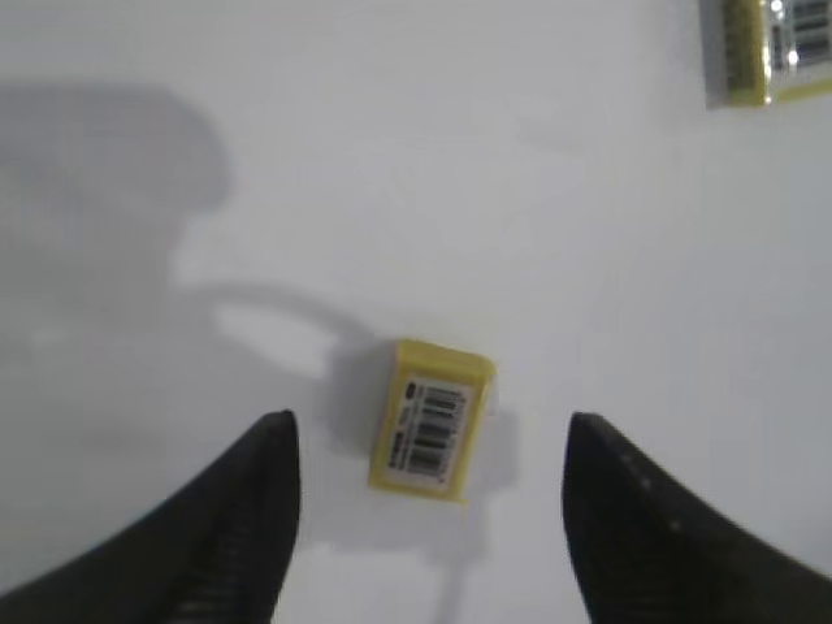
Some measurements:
distance from camera to the yellow eraser located at (x=429, y=419) = 0.14 meters.
